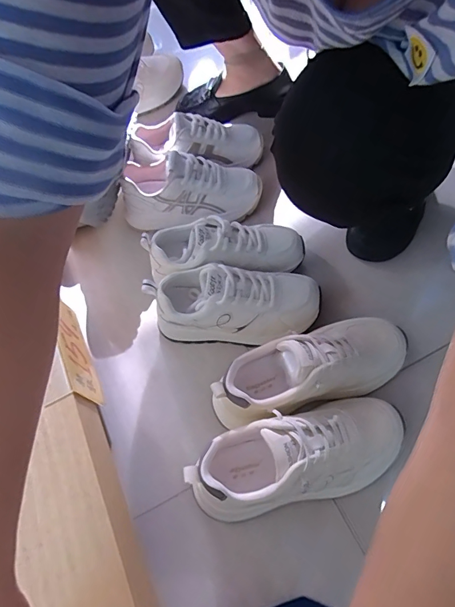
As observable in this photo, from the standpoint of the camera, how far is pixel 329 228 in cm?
63.7

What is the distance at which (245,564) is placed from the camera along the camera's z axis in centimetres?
44.9

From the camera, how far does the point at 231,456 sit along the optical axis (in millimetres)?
474

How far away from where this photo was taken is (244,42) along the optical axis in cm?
65.6

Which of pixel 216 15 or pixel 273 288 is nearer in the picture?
pixel 273 288

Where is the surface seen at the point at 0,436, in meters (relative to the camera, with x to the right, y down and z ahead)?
(-0.139, 0.081, 0.245)

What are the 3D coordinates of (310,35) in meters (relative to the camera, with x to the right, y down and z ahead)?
(0.063, -0.203, 0.303)

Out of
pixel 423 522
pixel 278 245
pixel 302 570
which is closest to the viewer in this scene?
pixel 423 522

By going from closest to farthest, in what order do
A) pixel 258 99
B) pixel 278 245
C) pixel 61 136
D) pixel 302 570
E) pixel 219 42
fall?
pixel 61 136, pixel 302 570, pixel 278 245, pixel 219 42, pixel 258 99

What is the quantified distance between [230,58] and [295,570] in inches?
29.12

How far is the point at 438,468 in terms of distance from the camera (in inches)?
9.41

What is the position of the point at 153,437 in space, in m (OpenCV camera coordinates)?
(-0.098, 0.177, 0.529)

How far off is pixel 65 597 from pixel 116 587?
5.1cm

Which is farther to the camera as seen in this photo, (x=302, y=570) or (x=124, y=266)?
(x=124, y=266)

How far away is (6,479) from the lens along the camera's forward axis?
0.249 m

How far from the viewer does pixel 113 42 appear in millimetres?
210

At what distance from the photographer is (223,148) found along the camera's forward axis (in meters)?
0.675

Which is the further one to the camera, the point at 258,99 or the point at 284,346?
the point at 258,99

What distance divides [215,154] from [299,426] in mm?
468

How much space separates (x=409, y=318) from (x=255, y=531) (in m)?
0.330

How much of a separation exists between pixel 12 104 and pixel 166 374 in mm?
429

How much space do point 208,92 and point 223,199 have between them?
252 millimetres

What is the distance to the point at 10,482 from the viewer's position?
0.828 ft
